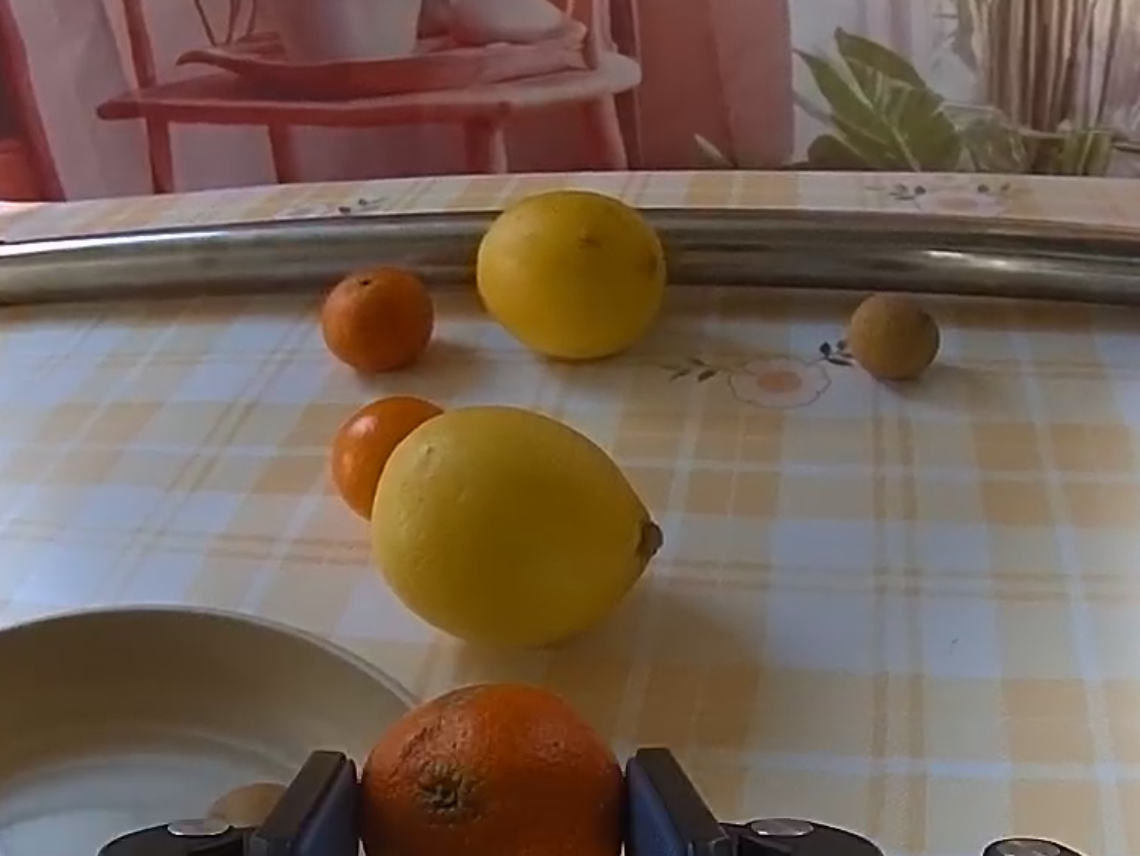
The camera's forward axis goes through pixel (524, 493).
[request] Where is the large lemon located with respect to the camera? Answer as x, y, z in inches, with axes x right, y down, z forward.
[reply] (0.1, 0.1, 9.5)
